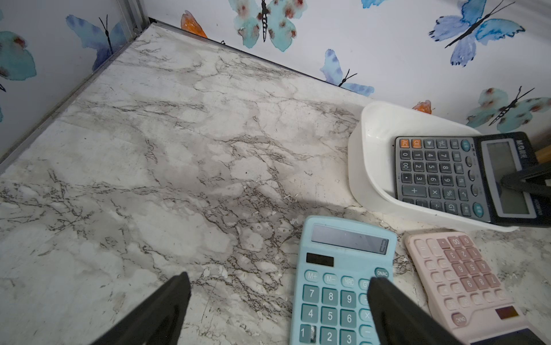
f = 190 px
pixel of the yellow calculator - Not in the image.
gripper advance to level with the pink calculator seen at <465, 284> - 10 centimeters.
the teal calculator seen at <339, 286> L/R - Right.
